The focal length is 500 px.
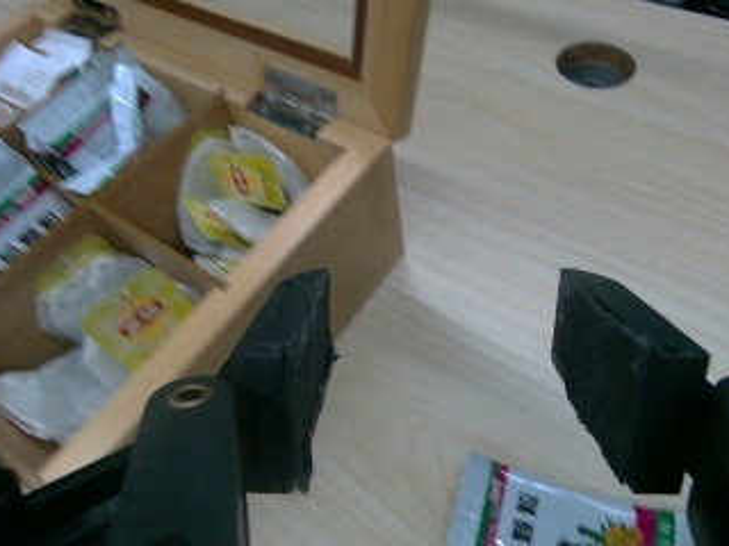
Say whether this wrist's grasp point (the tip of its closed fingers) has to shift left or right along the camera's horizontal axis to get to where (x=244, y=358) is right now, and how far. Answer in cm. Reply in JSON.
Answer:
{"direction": "left", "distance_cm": 3.4}

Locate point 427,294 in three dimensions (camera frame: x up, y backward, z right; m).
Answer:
(-0.010, -0.232, 0.030)

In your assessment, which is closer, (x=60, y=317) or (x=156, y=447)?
(x=156, y=447)

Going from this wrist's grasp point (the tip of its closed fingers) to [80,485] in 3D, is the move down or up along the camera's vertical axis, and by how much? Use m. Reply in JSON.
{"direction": "down", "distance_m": 0.019}

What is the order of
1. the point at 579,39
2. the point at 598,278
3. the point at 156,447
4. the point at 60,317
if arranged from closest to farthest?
the point at 156,447, the point at 598,278, the point at 60,317, the point at 579,39

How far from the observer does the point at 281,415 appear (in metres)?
0.073

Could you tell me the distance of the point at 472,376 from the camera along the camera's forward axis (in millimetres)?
208

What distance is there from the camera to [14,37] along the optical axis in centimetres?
26.7

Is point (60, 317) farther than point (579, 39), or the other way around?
point (579, 39)

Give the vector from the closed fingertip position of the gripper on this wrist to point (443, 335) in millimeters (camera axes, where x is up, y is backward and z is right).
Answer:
(-20, -108, 19)

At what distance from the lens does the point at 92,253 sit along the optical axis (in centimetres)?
19.1

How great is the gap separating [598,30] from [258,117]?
258 mm

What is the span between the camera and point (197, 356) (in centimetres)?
14.7

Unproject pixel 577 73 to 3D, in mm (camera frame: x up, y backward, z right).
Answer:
(129, -310, 138)

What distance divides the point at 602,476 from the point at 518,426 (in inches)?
1.38

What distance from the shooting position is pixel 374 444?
198mm

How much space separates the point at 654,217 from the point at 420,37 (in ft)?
0.504

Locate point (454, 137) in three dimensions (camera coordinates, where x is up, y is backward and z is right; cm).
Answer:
(7.9, -28.6, 5.3)

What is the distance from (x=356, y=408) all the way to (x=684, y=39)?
319mm

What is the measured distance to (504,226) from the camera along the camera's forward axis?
0.812 feet

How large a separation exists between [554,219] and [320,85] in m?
0.133

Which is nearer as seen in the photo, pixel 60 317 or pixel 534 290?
pixel 60 317

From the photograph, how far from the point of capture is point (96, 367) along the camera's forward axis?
160 millimetres

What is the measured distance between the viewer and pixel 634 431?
7.1cm

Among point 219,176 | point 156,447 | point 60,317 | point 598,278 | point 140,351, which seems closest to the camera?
point 156,447

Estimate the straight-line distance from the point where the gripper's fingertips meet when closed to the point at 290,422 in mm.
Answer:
49

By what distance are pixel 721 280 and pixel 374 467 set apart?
0.177 meters
